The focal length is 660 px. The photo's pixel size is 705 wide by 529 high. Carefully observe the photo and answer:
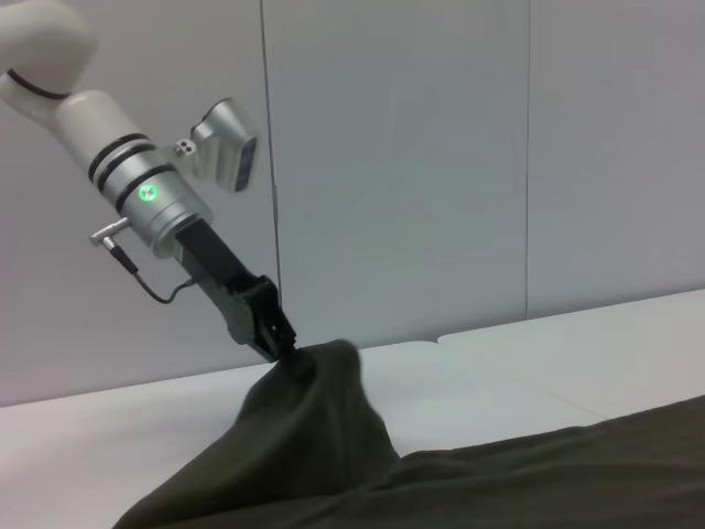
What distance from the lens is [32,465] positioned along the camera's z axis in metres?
0.597

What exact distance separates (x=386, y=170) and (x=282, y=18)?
9.08 inches

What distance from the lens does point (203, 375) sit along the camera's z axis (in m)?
0.827

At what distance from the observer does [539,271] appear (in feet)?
3.387

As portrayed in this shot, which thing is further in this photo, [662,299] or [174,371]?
[662,299]

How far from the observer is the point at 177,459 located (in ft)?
1.968

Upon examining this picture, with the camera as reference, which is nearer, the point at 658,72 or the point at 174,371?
the point at 174,371

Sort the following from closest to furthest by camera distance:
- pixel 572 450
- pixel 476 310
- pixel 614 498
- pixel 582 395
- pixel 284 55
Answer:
pixel 614 498
pixel 572 450
pixel 582 395
pixel 284 55
pixel 476 310

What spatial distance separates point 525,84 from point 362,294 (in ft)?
1.257

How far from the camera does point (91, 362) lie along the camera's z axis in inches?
30.81

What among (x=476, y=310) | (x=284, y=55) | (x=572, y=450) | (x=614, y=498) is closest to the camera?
(x=614, y=498)

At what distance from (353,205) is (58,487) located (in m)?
0.487

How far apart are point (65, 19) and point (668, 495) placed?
0.567 m

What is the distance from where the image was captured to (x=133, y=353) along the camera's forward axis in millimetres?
802

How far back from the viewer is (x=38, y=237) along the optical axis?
2.415 ft

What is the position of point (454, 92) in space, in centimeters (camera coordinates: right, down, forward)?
(13.1, -23.9, 91.9)

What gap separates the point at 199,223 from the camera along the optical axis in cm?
53.4

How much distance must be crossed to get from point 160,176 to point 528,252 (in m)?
0.639

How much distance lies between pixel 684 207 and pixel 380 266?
561mm

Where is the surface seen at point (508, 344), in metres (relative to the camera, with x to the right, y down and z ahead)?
(0.201, 0.105, 0.899)

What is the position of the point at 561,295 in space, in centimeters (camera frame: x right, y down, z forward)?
(32.0, 4.7, 105.8)

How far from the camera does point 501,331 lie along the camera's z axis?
0.969m

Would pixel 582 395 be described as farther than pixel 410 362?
No
